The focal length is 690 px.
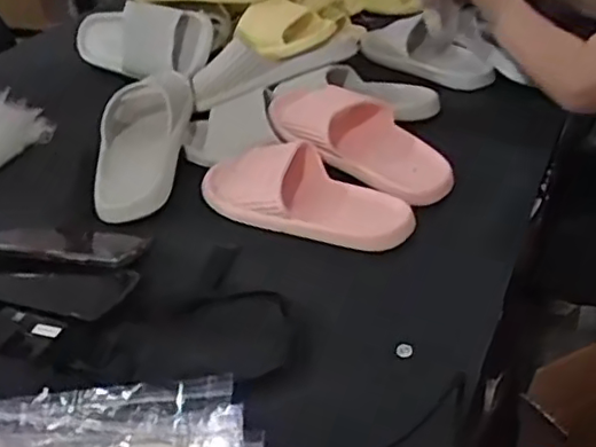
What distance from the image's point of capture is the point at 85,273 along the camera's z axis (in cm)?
70.3

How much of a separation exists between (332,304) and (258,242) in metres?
0.12

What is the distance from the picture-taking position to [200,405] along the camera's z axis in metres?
0.53

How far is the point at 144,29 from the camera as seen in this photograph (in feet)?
3.55

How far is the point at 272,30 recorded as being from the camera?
1.08 meters

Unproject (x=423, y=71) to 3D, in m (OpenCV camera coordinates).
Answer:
(0.199, -0.241, 1.092)

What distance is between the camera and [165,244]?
0.75 m

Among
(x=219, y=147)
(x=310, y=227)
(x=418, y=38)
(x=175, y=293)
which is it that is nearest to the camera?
(x=175, y=293)

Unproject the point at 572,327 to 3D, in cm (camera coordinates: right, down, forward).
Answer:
(70.8, 26.8, 176.5)

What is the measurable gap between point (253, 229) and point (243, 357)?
18.2cm

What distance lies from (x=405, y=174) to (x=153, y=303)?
32.9 centimetres

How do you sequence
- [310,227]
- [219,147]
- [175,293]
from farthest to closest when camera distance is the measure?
1. [219,147]
2. [310,227]
3. [175,293]

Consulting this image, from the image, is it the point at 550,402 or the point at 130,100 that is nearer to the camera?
the point at 130,100

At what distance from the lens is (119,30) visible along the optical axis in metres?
1.10

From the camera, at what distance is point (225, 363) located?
24.65 inches

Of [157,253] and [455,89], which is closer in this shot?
[157,253]

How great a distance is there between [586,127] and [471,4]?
0.997 ft

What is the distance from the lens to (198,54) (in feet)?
3.53

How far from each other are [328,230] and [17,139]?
51.7 centimetres

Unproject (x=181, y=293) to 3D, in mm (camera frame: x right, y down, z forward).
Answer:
(-111, 67, 664)

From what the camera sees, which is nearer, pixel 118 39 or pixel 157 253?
pixel 157 253

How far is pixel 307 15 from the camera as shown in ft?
3.53

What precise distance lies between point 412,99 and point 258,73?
217 mm
